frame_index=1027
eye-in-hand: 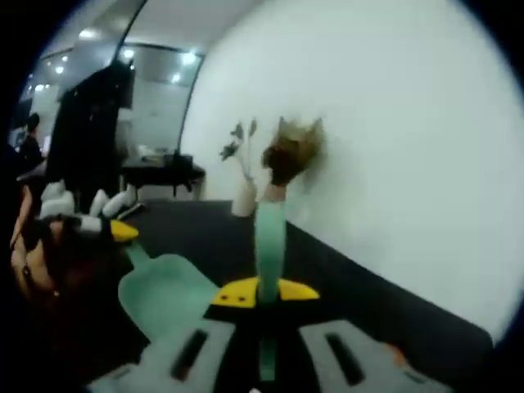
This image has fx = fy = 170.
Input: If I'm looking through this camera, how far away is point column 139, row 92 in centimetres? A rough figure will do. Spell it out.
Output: One hundred thirty-nine centimetres
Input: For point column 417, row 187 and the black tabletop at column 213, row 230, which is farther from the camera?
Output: The black tabletop at column 213, row 230
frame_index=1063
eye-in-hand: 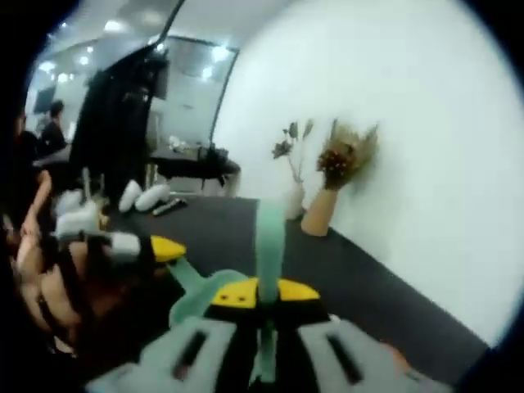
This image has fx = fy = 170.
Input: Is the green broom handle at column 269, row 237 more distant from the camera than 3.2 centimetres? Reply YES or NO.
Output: YES
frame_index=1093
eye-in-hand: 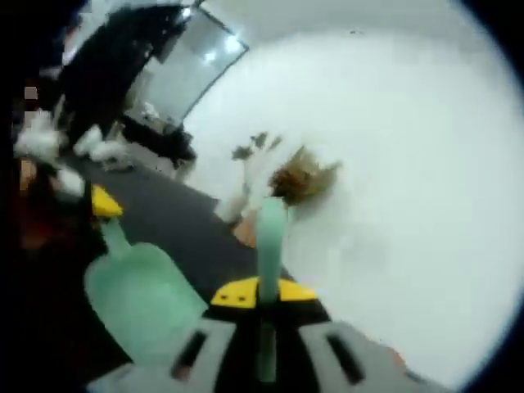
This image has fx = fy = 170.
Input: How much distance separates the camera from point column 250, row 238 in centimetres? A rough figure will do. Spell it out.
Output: Forty-eight centimetres
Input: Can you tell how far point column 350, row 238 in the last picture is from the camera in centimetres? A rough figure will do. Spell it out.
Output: Forty-five centimetres
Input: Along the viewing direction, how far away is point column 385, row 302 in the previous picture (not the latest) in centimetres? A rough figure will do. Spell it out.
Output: Twenty-five centimetres
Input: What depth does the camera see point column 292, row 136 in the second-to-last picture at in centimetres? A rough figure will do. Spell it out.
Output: Fifty centimetres
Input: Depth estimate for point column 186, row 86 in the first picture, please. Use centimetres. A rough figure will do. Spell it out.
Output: One hundred seventy-six centimetres
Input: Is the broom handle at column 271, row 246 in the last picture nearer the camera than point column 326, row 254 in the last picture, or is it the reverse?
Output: The broom handle at column 271, row 246 in the last picture
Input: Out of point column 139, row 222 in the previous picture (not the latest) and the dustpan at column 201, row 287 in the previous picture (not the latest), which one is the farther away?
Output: Point column 139, row 222 in the previous picture (not the latest)
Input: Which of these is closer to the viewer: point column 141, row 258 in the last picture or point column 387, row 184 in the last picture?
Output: Point column 141, row 258 in the last picture
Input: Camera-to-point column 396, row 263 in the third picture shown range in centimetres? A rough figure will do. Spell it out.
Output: Thirty-four centimetres
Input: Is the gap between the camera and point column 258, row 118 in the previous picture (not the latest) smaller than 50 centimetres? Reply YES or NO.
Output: NO
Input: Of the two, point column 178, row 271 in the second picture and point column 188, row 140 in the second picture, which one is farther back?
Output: Point column 188, row 140 in the second picture
